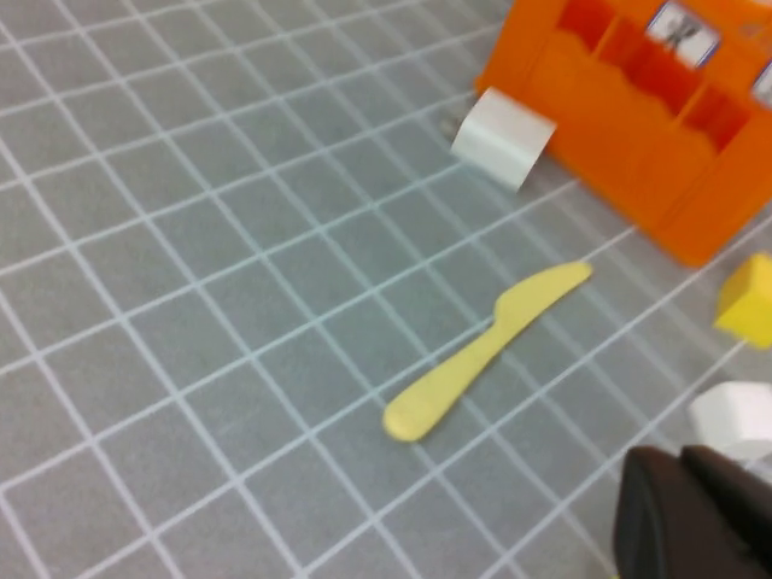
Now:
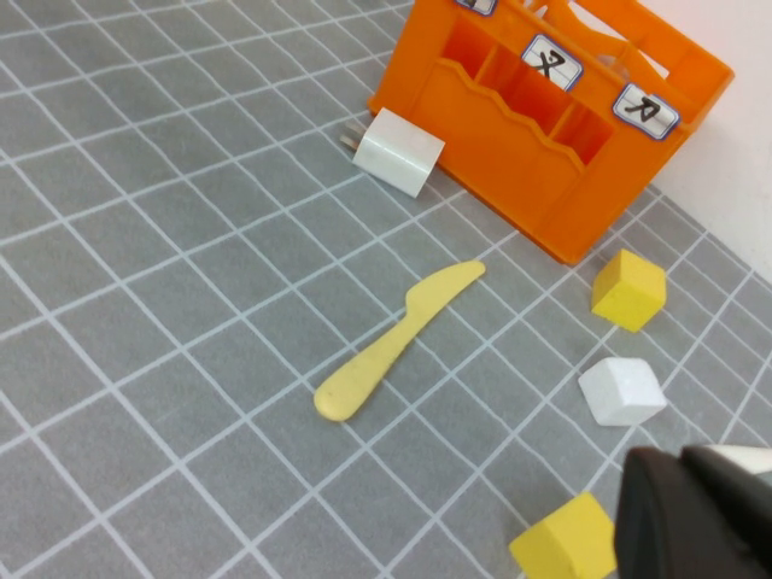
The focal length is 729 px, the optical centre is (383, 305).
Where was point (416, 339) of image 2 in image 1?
[504, 351]
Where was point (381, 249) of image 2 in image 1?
[475, 248]
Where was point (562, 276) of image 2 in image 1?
[683, 282]
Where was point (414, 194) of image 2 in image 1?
[516, 186]
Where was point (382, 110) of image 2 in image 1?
[489, 90]
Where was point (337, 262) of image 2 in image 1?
[424, 263]
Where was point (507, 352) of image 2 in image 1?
[608, 369]
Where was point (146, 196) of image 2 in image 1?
[231, 191]
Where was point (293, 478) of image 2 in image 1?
[354, 502]
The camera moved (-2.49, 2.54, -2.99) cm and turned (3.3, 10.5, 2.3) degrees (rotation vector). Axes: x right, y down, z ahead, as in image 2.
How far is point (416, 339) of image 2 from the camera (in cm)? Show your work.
In image 1: (504, 351)
Lens distortion: small
Without the rotation = (504, 351) rotated by (-3.3, -10.5, -2.3) degrees = (372, 390)
Disparity in y = 390 − 339 = 51 px
Pixels from centre = 390 − 305 = 85 px
Depth = (focal length × move down − pixels from centre × move ahead) / disparity = (729 × 2.54 − 85 × (-2.99)) / 51 = (1851.66 − (-254.15)) / 51 = 2105.81 / 51 = 41.3 cm
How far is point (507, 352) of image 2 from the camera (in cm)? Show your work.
In image 1: (608, 369)
Lens distortion: small
Without the rotation = (608, 369) rotated by (-3.3, -10.5, -2.3) degrees = (472, 402)
Disparity in y = 402 − 352 = 50 px
Pixels from centre = 402 − 305 = 97 px
Depth = (focal length × move down − pixels from centre × move ahead) / disparity = (729 × 2.54 − 97 × (-2.99)) / 50 = (1851.66 − (-290.03)) / 50 = 2141.69 / 50 = 42.8 cm
